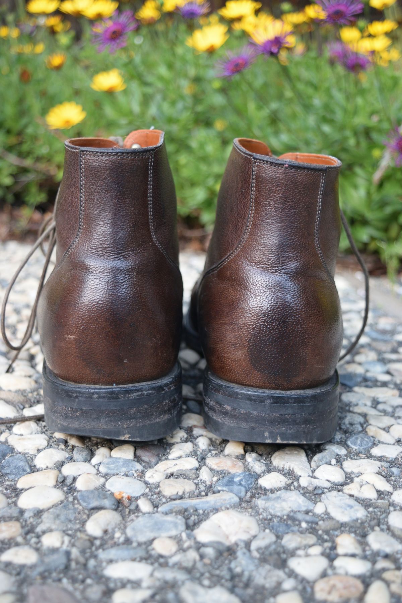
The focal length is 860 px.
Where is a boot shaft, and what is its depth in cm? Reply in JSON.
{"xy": [113, 266], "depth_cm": 45.3}
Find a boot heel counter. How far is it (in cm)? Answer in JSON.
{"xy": [271, 331], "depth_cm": 45.8}
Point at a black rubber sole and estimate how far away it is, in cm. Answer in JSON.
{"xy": [114, 407], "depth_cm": 46.2}
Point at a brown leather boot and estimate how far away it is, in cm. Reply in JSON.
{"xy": [272, 298], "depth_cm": 45.7}
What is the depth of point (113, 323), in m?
0.454
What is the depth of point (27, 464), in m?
0.466
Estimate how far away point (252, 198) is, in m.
0.465
